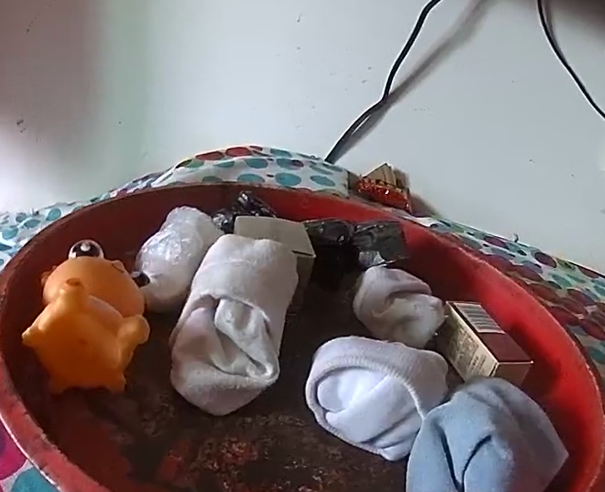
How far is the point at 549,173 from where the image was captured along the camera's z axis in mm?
516

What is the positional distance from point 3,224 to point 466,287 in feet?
2.061

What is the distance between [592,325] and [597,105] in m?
0.244

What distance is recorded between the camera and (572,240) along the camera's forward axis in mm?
533

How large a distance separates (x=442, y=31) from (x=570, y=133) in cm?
17.3

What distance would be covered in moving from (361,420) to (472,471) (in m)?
0.050

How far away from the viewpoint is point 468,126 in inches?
20.59

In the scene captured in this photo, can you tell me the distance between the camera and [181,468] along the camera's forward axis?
18.4 centimetres

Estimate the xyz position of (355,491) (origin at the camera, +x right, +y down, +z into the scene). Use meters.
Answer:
(0.022, 0.100, 0.192)

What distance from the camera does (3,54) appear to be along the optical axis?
2.021 ft

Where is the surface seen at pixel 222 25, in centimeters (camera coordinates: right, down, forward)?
(-9.0, -25.7, 54.6)

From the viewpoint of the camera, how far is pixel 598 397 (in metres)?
0.228

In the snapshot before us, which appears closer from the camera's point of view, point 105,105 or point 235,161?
point 235,161

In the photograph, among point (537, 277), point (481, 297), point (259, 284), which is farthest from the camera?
point (537, 277)

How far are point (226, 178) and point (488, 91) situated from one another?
0.285 meters

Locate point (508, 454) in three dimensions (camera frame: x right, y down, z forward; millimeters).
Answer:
(78, 76, 169)

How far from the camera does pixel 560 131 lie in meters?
0.496

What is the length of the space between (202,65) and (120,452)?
19.16 inches

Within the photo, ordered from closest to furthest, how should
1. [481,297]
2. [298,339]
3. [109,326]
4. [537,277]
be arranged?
1. [109,326]
2. [298,339]
3. [481,297]
4. [537,277]

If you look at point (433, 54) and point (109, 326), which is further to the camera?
point (433, 54)

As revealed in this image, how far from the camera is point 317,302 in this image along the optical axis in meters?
0.326

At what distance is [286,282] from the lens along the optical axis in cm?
24.4

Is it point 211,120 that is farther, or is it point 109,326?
point 211,120
